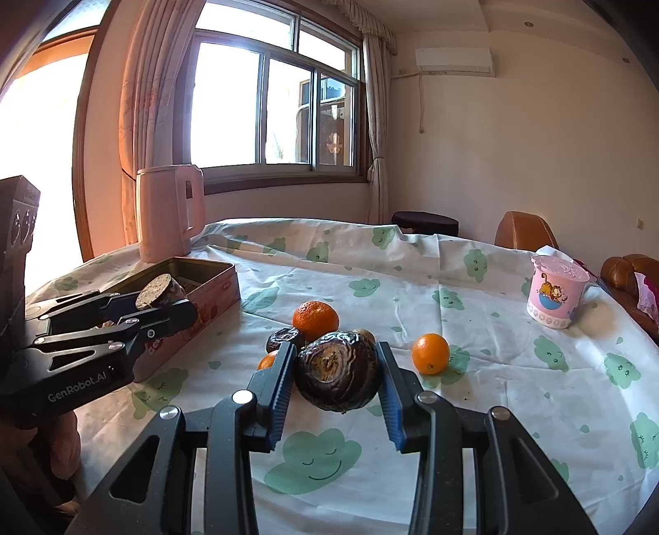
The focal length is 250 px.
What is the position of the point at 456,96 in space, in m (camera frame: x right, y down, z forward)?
(1.213, -1.839, 1.743)

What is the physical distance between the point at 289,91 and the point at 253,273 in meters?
1.785

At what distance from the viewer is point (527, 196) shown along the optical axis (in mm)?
1692

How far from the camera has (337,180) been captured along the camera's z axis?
79.08 inches

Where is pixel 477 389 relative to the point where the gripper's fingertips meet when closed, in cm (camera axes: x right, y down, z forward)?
(12.9, 5.8, 5.6)

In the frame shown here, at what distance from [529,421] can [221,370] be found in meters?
0.279

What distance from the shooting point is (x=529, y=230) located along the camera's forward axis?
1.010 metres

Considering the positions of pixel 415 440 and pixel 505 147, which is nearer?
pixel 415 440

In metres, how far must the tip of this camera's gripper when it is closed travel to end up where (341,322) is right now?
0.160

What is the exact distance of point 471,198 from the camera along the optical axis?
6.714 feet

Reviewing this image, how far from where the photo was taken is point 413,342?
252 mm

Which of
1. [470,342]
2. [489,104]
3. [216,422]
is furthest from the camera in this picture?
[489,104]

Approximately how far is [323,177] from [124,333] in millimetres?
1973

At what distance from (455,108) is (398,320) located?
101.26 inches

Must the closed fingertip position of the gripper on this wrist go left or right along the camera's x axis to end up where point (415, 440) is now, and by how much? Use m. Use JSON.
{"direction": "right", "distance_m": 0.023}

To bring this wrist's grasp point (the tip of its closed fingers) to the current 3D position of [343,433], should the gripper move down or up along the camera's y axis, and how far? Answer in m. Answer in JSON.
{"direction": "down", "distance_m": 0.070}

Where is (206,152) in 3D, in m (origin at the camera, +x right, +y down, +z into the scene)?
(-0.728, -0.763, 1.191)

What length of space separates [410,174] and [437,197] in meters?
0.366

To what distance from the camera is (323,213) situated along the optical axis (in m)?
1.983

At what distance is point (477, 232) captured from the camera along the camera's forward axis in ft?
6.927

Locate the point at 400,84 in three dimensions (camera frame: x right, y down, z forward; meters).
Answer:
(0.732, -2.129, 2.001)

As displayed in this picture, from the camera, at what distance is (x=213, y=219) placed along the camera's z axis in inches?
50.31

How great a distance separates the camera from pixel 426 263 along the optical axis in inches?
15.87

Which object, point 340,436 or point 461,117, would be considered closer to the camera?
point 340,436

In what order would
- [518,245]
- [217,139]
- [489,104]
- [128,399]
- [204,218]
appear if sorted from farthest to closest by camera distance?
[489,104], [217,139], [518,245], [204,218], [128,399]

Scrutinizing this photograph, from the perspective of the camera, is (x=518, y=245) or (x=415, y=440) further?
(x=518, y=245)

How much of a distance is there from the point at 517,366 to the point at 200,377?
31.5 cm
